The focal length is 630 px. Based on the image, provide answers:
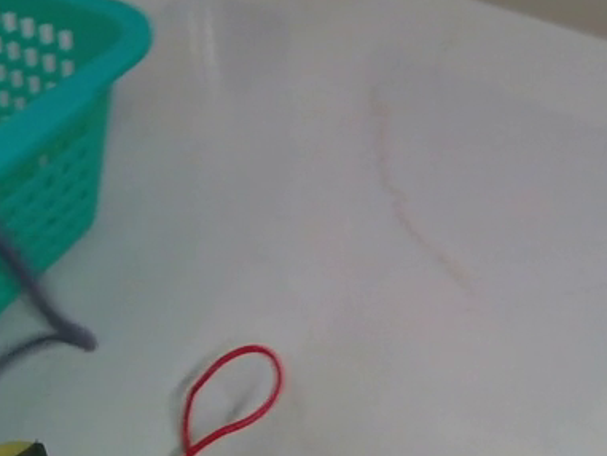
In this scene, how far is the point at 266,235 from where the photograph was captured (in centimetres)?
32.8

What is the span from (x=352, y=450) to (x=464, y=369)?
0.210ft

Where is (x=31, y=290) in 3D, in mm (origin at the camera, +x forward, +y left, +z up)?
(297, 125, -29)

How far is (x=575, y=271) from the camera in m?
0.316

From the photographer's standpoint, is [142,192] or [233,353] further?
[142,192]

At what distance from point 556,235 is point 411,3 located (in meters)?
0.278

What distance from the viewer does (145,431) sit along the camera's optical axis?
0.249m

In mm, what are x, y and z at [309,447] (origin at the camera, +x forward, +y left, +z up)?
(246, -3, -86)

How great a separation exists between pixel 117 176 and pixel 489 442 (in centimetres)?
23.9

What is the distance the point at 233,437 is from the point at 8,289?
0.117 m

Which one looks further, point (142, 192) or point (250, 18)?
point (250, 18)

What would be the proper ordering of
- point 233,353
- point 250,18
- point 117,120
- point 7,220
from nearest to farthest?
point 7,220, point 233,353, point 117,120, point 250,18

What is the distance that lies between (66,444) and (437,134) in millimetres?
272

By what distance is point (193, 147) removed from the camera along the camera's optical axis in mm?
377

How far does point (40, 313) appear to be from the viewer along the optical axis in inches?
11.33

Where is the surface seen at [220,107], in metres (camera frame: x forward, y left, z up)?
(0.407, 0.052, 0.077)

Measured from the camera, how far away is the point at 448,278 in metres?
0.311

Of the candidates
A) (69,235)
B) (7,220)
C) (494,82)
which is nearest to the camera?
(7,220)

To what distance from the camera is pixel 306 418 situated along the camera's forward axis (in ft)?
0.833

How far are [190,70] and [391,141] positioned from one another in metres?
0.149

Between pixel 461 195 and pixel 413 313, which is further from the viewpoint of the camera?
pixel 461 195

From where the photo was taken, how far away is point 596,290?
0.307 meters

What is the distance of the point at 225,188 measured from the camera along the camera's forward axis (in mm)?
352
